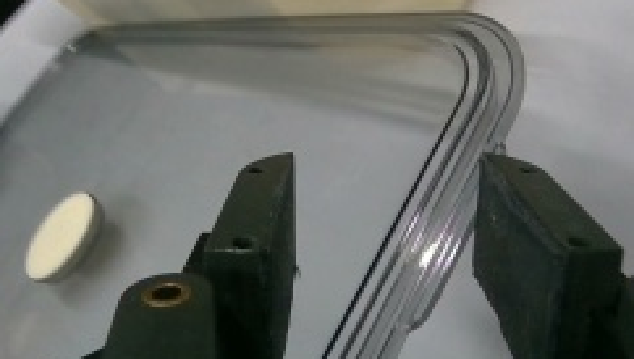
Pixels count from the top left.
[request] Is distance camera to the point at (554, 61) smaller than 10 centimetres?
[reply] no
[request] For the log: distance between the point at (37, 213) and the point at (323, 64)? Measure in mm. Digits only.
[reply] 149
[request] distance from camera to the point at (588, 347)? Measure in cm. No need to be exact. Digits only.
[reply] 7
